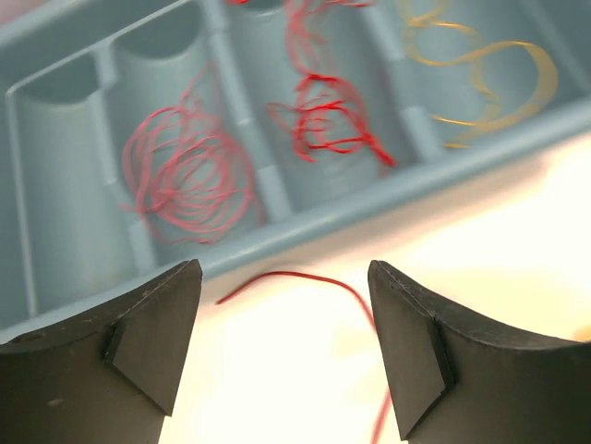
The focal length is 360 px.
forward reach from the jaw tips to the teal compartment tray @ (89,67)	29 centimeters
